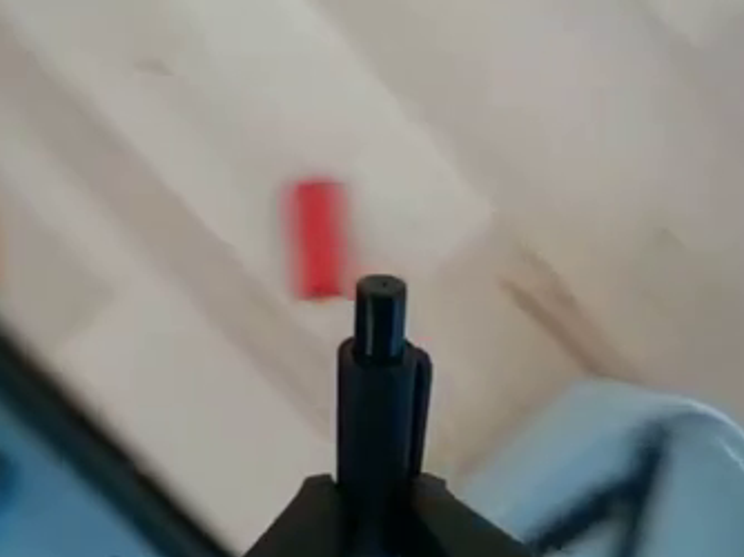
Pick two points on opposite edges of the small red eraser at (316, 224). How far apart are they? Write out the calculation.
Physical span ≈ 4.9 cm
Endpoints: (316, 179), (316, 297)
Span in the image = 297 − 179 = 118 px
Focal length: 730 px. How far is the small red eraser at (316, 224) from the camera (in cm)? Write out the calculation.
Distance from the camera = focal length × physical span ÷ span in the image = 730 × 4.9 ÷ 118 = 30.3 cm
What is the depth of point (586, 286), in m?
0.303
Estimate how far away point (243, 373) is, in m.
0.323
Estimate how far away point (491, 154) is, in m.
0.294
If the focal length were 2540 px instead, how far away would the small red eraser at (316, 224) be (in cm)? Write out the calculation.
Distance from the camera = focal length × physical span ÷ span in the image = 2540 × 4.9 ÷ 118 = 105.5 cm
